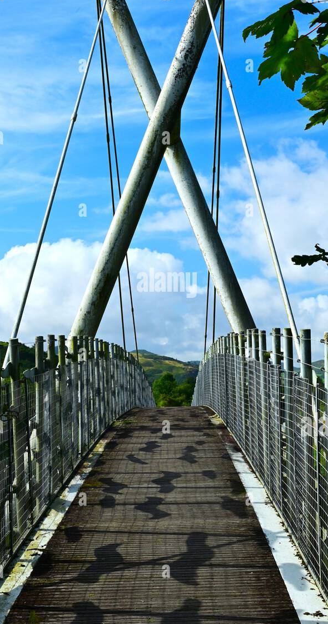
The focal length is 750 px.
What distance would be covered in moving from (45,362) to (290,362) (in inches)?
104

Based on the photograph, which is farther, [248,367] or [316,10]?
[248,367]

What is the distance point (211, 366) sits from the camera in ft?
57.8

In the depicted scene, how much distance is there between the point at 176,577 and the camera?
554cm

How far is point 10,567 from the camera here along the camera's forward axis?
19.2 feet

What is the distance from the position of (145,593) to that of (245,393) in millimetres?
5060

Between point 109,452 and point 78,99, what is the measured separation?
475 inches

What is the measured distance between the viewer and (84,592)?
5.33m

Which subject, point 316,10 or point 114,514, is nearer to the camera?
point 316,10

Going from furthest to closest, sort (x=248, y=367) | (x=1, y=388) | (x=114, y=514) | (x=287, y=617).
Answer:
(x=248, y=367), (x=114, y=514), (x=1, y=388), (x=287, y=617)

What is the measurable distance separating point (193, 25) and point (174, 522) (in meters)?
15.3

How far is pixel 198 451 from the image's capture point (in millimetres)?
10287

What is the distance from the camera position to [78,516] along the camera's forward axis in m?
7.14

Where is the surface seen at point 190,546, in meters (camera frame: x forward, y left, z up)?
(6.17, -0.22, -1.93)

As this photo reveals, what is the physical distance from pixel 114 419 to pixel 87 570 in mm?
9259

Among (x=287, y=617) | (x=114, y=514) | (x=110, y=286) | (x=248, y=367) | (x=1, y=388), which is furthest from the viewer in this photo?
(x=110, y=286)

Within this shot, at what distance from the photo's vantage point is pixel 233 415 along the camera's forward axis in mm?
11761

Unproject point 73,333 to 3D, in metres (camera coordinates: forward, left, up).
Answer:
(17.42, 2.11, -0.49)

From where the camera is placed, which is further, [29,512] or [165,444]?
[165,444]

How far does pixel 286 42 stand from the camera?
2.55m

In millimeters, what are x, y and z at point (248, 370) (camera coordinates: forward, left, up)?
(9382, -1061, -731)

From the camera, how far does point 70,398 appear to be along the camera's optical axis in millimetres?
9110

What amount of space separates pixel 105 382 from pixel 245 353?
406cm
